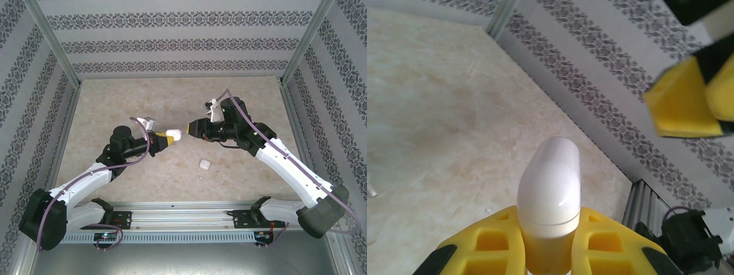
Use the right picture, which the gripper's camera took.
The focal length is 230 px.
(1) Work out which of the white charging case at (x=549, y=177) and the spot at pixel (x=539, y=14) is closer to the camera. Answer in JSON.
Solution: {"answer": "white charging case at (x=549, y=177)"}
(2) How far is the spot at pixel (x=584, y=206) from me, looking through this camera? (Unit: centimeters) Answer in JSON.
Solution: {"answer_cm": 46.8}
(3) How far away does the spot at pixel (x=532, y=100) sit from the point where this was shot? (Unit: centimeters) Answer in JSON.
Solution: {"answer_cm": 63.1}
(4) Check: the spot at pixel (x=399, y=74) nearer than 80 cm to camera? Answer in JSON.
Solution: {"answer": true}
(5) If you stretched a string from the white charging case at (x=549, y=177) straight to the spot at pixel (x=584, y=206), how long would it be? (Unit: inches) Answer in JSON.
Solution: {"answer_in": 16.7}
